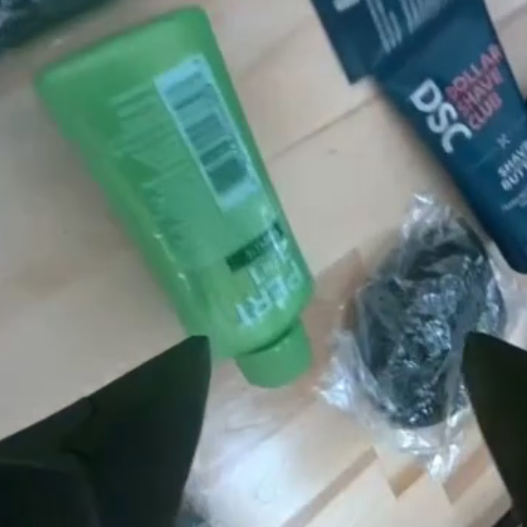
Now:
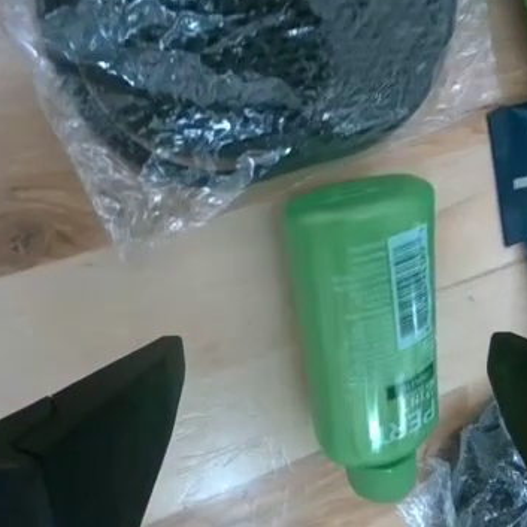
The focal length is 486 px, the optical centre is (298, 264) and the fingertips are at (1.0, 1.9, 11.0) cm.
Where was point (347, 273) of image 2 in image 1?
[119, 132]
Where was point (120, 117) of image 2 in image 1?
out of view
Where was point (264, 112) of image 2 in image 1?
out of view
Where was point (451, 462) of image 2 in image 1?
[353, 328]
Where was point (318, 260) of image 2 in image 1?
[81, 126]
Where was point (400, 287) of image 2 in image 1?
[194, 136]
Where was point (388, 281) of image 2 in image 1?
[175, 131]
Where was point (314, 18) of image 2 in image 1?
out of view
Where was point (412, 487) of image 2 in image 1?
[317, 363]
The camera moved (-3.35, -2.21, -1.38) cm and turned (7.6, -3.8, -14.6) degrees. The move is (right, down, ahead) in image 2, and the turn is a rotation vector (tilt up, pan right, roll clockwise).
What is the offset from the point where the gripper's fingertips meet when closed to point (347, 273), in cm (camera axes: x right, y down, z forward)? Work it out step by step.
Same point in image 1: (119, 132)
Lens distortion: small
Without the rotation = (119, 132) rotated by (-7.6, 3.8, 14.6) degrees = (188, 166)
Shift in x = 188 - 347 = -159 px
Pixels from centre = 188 - 298 = -110 px
Depth = (focal length * move right - pixels from centre * move ahead) / shift = (486 * (-3.35) - (-110) * (-1.38)) / (-159) = (-1628.1 - 151.8) / (-159) = -1779.9 / (-159) = 11.2 cm
Right of the camera = (x - centre x) * depth / focal length = (347 - 298) * 11.2 / 486 = 1.1 cm
Down from the camera = (y - centre y) * depth / focal length = (273 - 264) * 11.2 / 486 = 0.2 cm
Offset = (right, down, depth) - fingertips = (1.1, 0.2, 11.2) - (1.0, 1.9, 11.0) = (0.1, -1.7, 0.2) cm
Would the fingertips close on that exact spot? maybe
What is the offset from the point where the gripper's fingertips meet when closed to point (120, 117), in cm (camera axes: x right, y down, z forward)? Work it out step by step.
Same point in image 1: out of view, so can't triangulate
Depth: about 10.1 cm
Right of the camera = (x - centre x) * depth / focal length = (120 - 298) * 10.1 / 486 = -3.7 cm
Down from the camera = (y - centre y) * depth / focal length = (117 - 264) * 10.1 / 486 = -3.1 cm
Offset = (right, down, depth) - fingertips = (-3.7, -3.1, 10.1) - (1.0, 1.9, 11.0) = (-4.7, -5.0, -0.9) cm
Would the fingertips close on that exact spot? no
